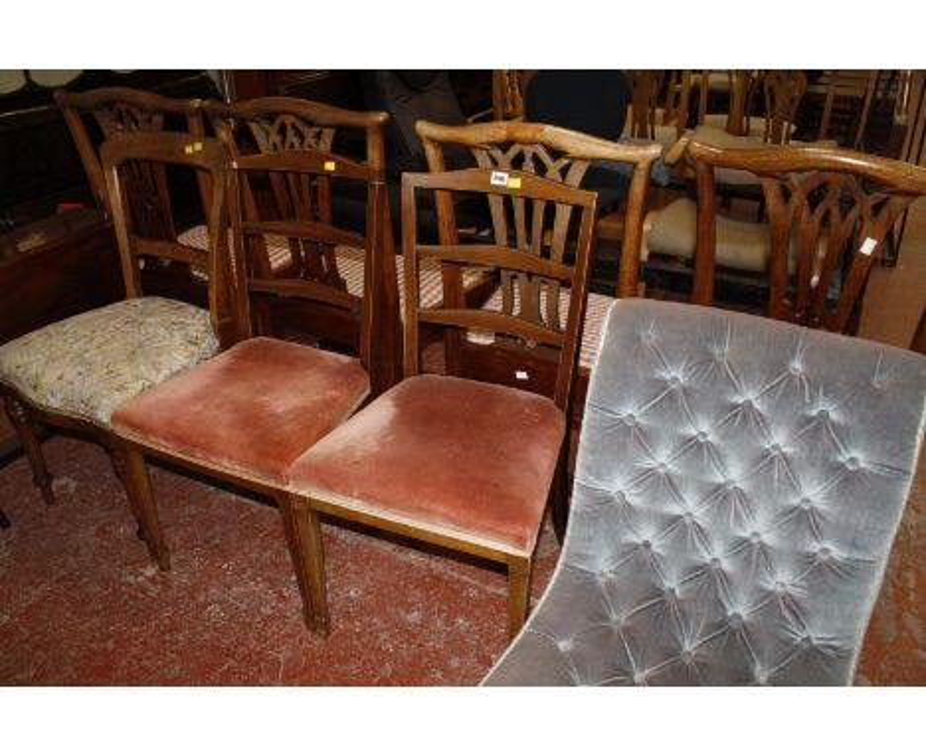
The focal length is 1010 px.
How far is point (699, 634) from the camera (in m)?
1.48
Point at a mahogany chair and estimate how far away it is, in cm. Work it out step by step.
Pixel: (272, 373)
Opposite edges: (165, 551), (347, 159)
Apparent size = √((347 − 165)² + (551 − 159)²) = 432 px
Actual size ≈ 81.2 cm
Distance from the camera = focal length × actual size / apparent size = 1010 × 81.2 / 432 = 189.8 cm
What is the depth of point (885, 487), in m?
1.37
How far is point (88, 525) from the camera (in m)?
2.20
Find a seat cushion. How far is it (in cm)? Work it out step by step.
Pixel: (444, 460)
Opposite edges: (297, 460), (555, 462)
Apparent size = √((555 − 297)² + (462 − 460)²) = 258 px
Actual size ≈ 43.4 cm
Distance from the camera = focal length × actual size / apparent size = 1010 × 43.4 / 258 = 169.9 cm
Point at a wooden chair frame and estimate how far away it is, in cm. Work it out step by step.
Pixel: (458, 323)
Opposite edges: (323, 628), (529, 173)
Apparent size = √((529 − 323)² + (628 − 173)²) = 499 px
Actual size ≈ 87.6 cm
Distance from the camera = focal length × actual size / apparent size = 1010 × 87.6 / 499 = 177.3 cm
